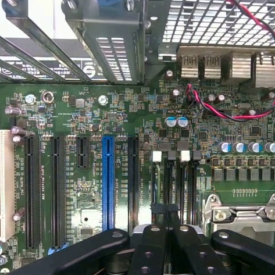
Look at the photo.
The camera sees point x=224, y=8 at a depth of 106 mm.
Seen from the camera, the green motherboard seen at x=86, y=113 lies at a depth of 193 mm.
Point x=143, y=213 sits 194 mm from the camera.
